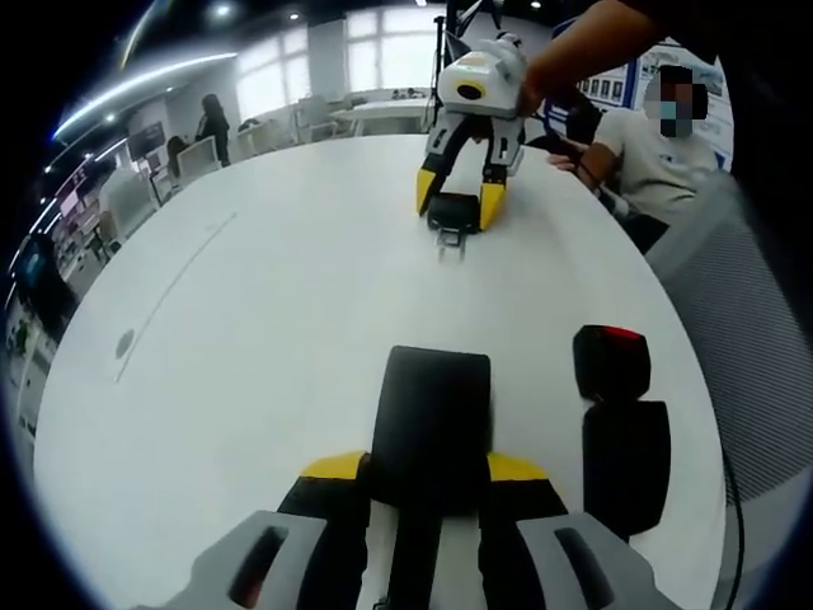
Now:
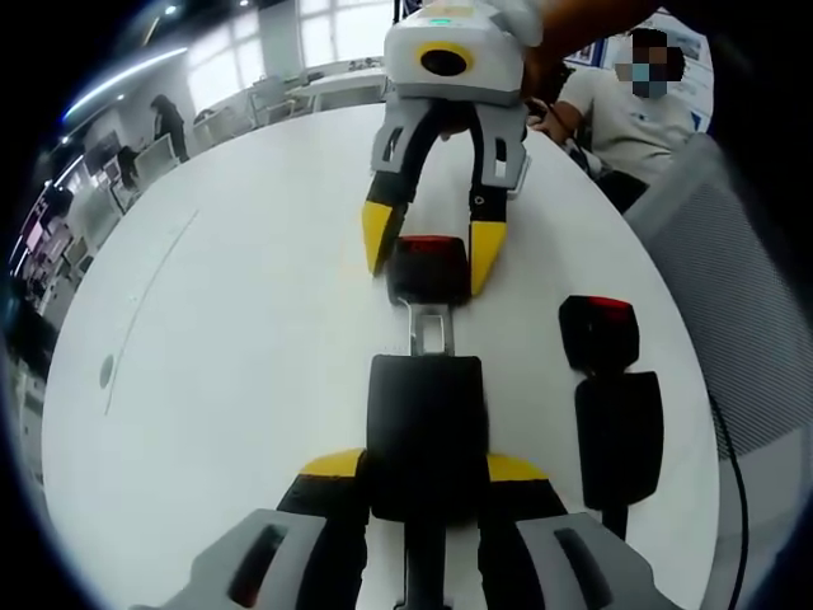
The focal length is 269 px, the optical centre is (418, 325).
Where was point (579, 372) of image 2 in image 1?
[589, 400]
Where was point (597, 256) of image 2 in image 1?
[615, 290]
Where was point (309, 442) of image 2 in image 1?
[314, 434]
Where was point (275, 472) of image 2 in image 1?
[275, 458]
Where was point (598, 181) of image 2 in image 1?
[624, 222]
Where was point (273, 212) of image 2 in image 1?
[310, 222]
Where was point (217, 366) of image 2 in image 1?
[237, 353]
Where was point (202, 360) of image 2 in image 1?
[223, 345]
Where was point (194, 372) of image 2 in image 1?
[213, 355]
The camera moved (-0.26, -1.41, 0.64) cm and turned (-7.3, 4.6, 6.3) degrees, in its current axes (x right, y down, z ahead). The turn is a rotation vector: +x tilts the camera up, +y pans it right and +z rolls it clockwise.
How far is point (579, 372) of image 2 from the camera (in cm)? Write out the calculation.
In image 1: (589, 400)
Lens distortion: too large to triangulate
Depth ≈ 14.7 cm
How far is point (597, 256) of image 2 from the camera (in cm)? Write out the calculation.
In image 1: (615, 290)
Lens distortion: too large to triangulate
Depth ≈ 20.3 cm
